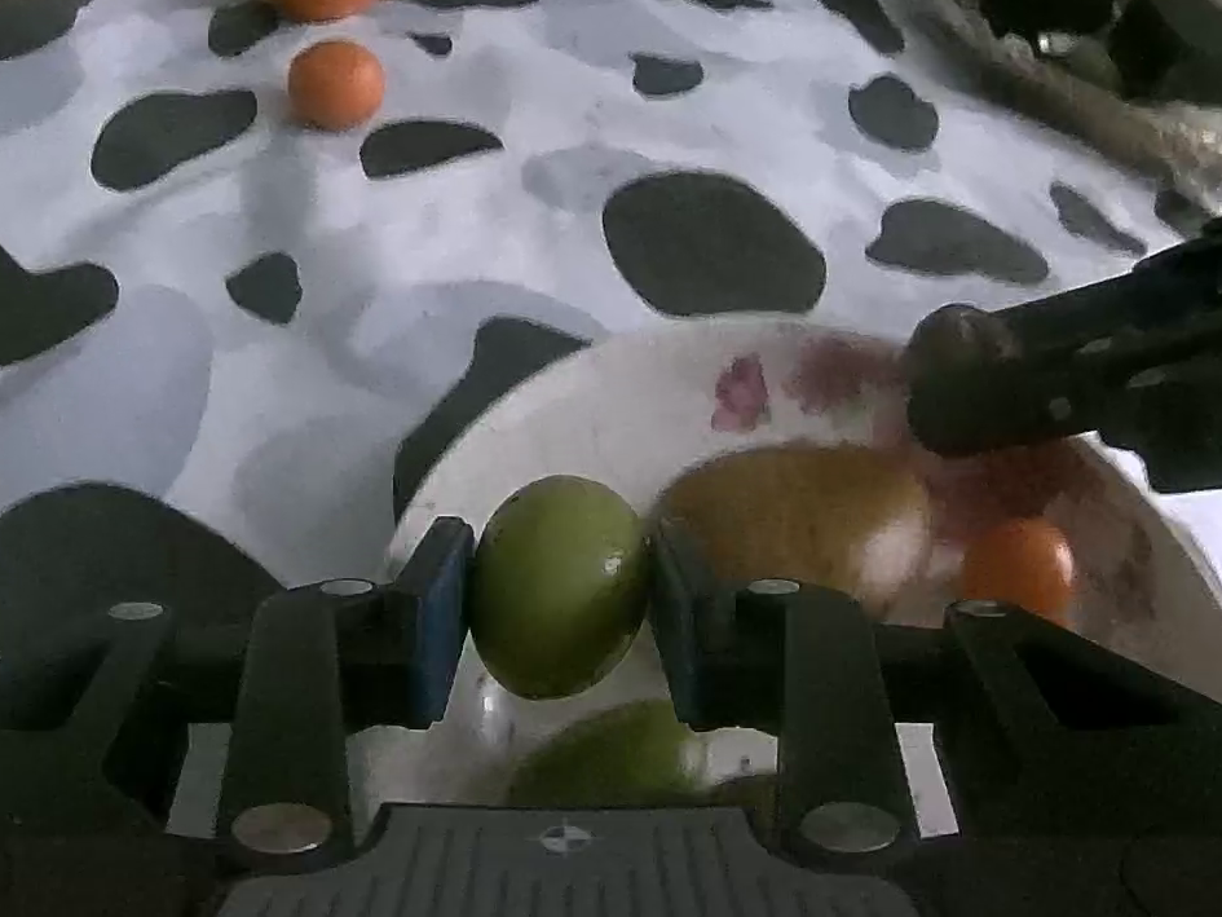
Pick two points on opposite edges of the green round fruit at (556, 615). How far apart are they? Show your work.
Real size ≈ 3.4 cm
Edge pixels: (556, 476), (556, 697)
Size in the image = 697 − 476 = 221 px
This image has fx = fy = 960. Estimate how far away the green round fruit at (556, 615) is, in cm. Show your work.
Distance = focal length × real size / size in the image = 960 × 3.4 / 221 = 14.8 cm
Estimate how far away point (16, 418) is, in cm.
19.9
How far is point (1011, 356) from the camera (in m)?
0.180
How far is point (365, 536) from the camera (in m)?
0.202
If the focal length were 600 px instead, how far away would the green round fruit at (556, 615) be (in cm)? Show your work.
Distance = focal length × real size / size in the image = 600 × 3.4 / 221 = 9.2 cm
